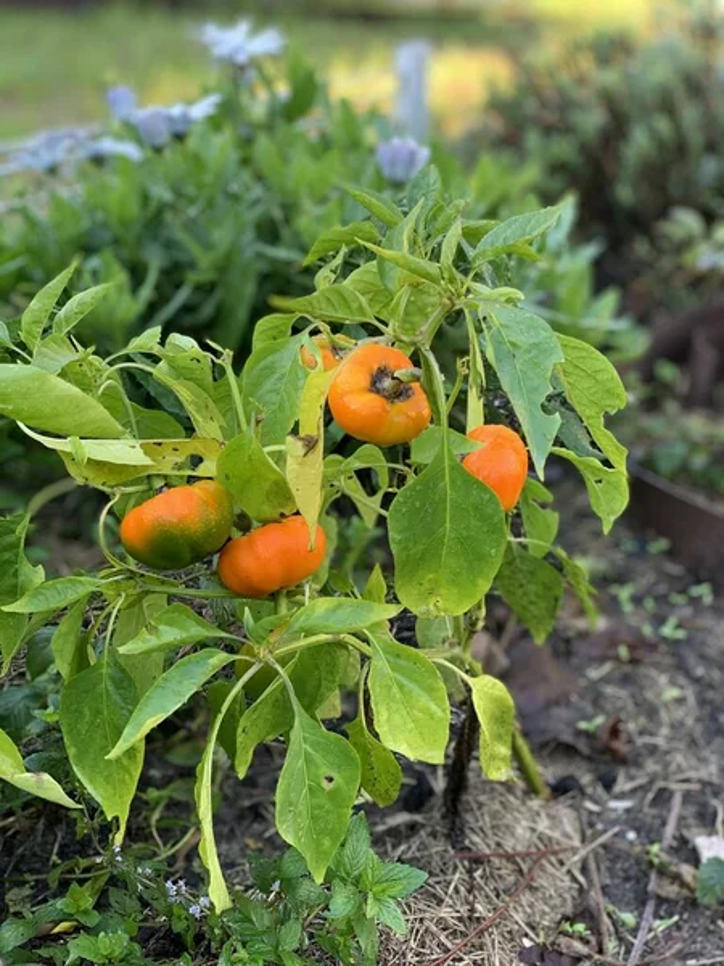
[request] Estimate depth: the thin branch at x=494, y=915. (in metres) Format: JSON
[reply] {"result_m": 1.150}
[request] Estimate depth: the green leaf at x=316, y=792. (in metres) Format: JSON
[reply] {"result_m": 0.935}
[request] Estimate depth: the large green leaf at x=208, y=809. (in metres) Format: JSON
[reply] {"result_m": 0.929}
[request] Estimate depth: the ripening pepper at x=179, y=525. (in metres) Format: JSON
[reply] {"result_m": 0.947}
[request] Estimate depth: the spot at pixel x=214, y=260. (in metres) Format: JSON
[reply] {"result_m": 1.551}
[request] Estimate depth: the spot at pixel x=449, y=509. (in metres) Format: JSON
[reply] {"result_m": 0.938}
